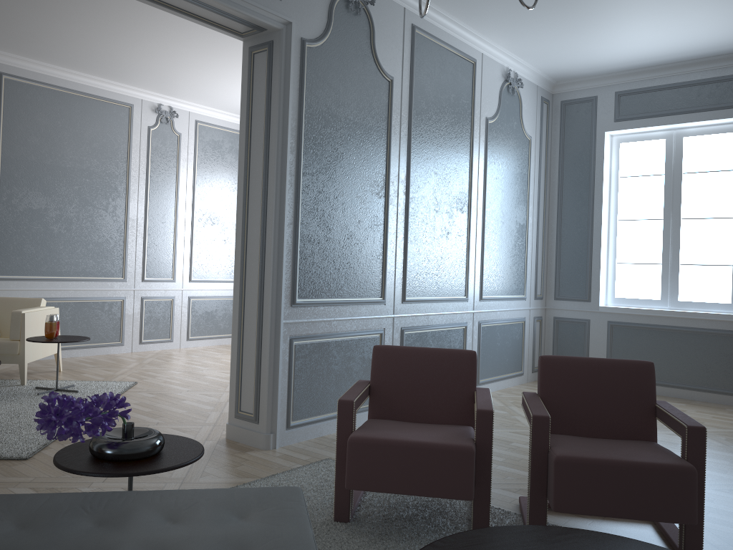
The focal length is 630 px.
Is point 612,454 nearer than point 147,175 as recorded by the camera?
Yes

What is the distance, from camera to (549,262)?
592 centimetres

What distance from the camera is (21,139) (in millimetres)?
5761

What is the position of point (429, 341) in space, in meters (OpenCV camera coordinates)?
(0.44, 0.54, 4.42)

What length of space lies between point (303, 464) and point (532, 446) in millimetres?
1270

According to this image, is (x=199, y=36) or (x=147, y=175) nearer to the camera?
(x=199, y=36)

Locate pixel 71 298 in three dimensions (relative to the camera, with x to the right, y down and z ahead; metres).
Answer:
(-2.85, 0.34, 6.13)

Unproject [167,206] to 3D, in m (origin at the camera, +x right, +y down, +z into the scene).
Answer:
(-2.18, -0.63, 6.94)

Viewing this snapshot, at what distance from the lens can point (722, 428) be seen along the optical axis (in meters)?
4.15

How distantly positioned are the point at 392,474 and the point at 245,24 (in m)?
2.31

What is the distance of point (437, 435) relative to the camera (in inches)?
91.1

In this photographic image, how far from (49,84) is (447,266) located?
13.6 ft

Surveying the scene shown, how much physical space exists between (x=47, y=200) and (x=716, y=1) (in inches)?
223

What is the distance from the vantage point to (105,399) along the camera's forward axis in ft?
5.88

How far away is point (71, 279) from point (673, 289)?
5506 mm

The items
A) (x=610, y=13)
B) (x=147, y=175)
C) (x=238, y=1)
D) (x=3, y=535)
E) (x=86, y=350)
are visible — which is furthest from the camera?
(x=147, y=175)

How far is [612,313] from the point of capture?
5.53m

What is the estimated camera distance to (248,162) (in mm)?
3440

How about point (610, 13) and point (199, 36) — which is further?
point (199, 36)

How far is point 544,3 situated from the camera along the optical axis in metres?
4.17

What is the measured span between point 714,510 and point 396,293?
2.11 metres

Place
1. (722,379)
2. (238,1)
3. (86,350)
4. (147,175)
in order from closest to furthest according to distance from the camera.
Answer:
(238,1)
(722,379)
(86,350)
(147,175)

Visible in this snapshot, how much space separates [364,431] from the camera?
2.31 m
